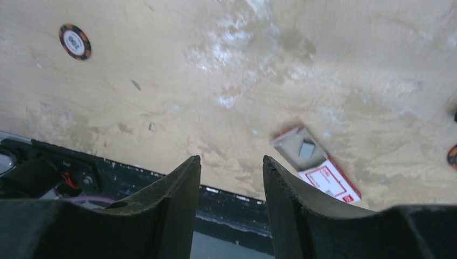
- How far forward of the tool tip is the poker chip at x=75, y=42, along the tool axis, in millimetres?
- It's 176mm.
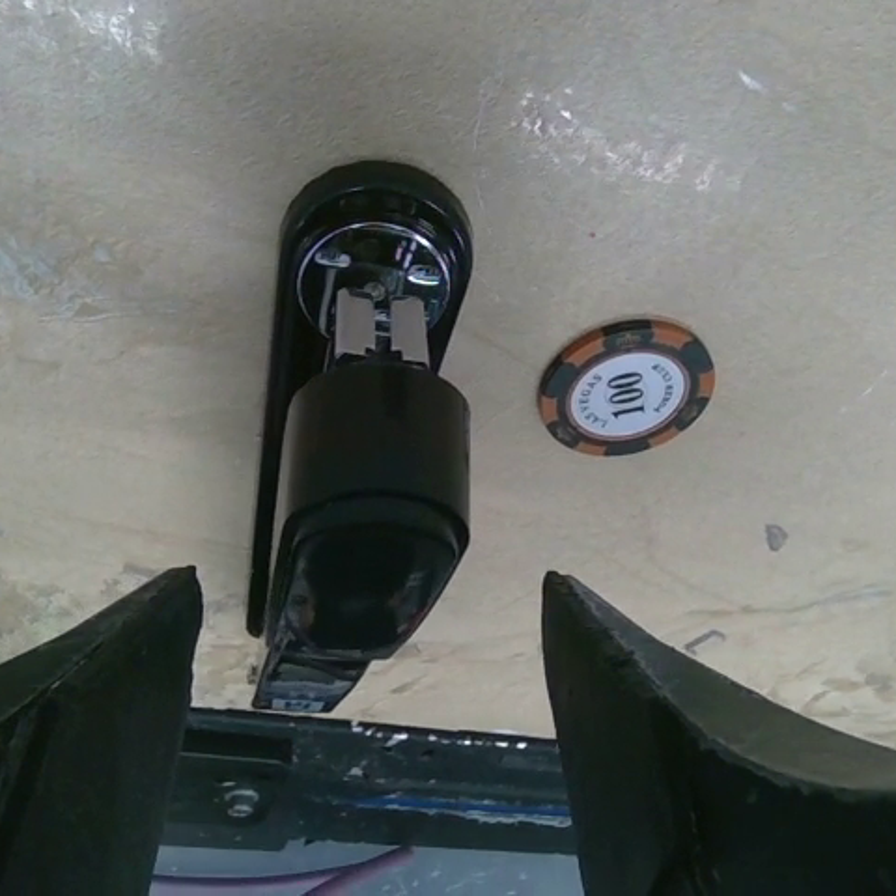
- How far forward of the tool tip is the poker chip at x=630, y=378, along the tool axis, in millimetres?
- It's 52mm.
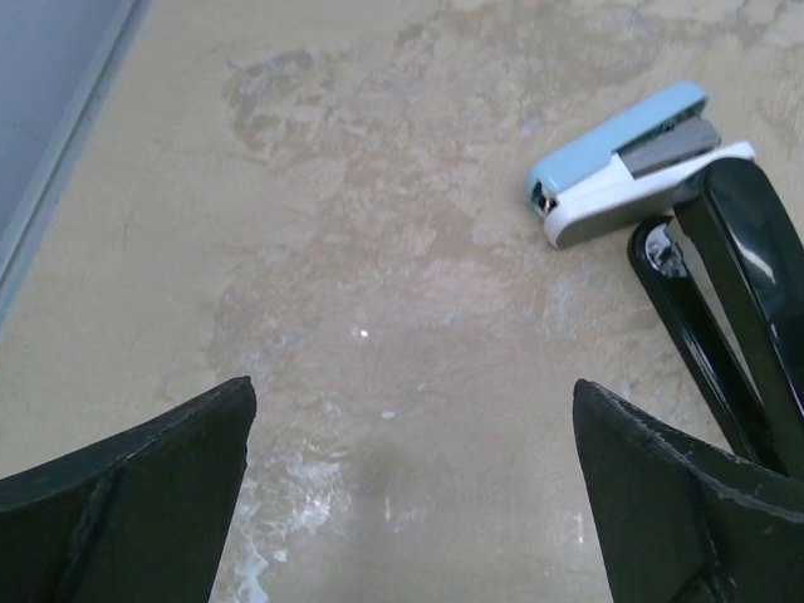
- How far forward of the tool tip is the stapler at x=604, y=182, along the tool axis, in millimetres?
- It's 124mm.
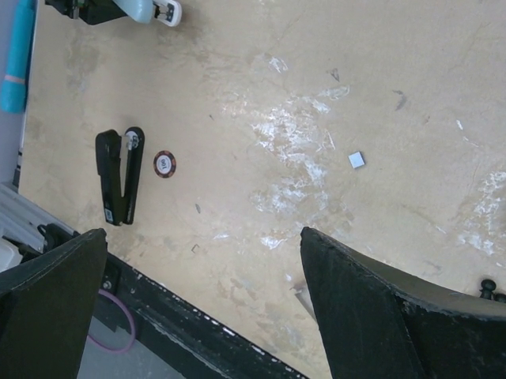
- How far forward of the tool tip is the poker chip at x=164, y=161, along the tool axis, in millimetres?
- It's 295mm.
